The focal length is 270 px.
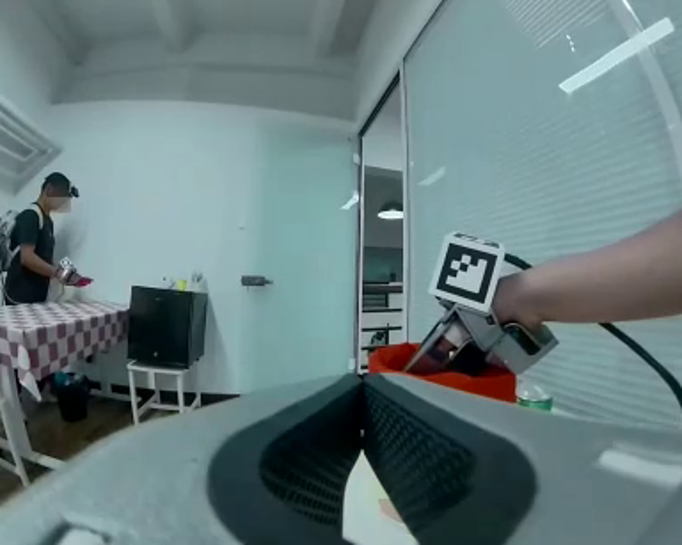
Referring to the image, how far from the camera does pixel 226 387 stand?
6.558 feet

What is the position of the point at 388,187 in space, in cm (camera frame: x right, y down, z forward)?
(40.9, -74.7, 224.0)

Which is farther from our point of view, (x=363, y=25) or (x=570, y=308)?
(x=363, y=25)

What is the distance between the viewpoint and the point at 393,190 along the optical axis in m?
2.232

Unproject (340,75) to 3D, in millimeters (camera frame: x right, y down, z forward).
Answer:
(-37, -2019, 2332)

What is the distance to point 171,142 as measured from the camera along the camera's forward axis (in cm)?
191.5

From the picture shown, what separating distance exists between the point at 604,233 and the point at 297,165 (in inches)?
83.72

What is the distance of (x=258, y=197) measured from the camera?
6.768ft

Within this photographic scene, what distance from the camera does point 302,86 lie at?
2.230m

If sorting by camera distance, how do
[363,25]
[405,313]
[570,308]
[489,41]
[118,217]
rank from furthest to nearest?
1. [363,25]
2. [118,217]
3. [405,313]
4. [489,41]
5. [570,308]

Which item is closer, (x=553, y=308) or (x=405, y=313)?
(x=553, y=308)

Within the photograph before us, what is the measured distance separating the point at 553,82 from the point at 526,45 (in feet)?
0.619

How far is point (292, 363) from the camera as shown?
2.101m

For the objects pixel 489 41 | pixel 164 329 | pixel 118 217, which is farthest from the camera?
pixel 118 217

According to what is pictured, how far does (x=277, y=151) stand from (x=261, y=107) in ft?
1.660

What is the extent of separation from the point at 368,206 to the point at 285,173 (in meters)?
0.761

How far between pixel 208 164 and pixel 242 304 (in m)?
1.170

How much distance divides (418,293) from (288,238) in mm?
1255

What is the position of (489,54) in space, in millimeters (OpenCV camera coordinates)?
(516, -766, 681)

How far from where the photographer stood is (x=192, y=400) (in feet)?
6.390

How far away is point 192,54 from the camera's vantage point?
78.30 inches

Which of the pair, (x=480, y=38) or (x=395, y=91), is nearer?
(x=480, y=38)

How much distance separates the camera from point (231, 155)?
6.642 ft
